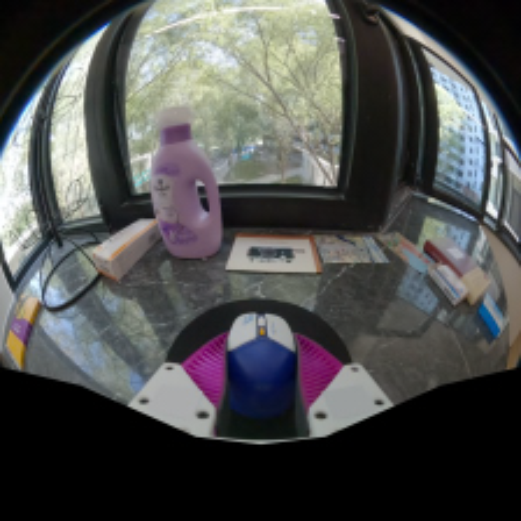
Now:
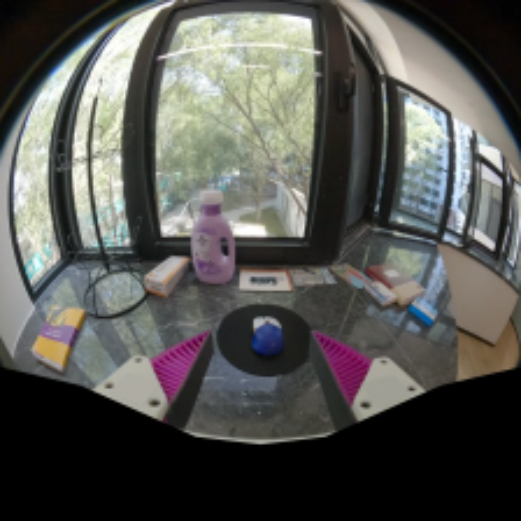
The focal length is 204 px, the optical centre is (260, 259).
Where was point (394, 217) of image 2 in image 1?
[436, 184]
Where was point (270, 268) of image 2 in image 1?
[285, 234]
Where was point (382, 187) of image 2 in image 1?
[423, 144]
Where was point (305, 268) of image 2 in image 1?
[340, 235]
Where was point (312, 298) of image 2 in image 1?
[354, 289]
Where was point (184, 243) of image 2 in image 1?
hidden
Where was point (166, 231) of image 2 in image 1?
[138, 187]
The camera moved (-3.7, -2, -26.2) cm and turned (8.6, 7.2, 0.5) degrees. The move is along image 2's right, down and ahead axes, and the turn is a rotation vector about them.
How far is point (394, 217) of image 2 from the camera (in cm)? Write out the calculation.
In image 1: (436, 184)
Lens distortion: too large to triangulate
Depth by eye ≈ 114.6 cm
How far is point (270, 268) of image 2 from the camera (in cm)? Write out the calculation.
In image 1: (285, 234)
Lens distortion: small
Without the rotation = (285, 234) rotated by (-8.6, -7.2, -0.5) degrees = (259, 265)
Shift in x = 259 − 270 = -11 px
Pixels from centre = 259 − 260 = -1 px
Depth = (focal length × move right − pixels from centre × move ahead) ÷ shift = (204 × (-3.7) − (-1) × (-26.2)) ÷ (-11) = (-754.8 − 26.2) ÷ (-11) = -781 ÷ (-11) = 71.0 cm
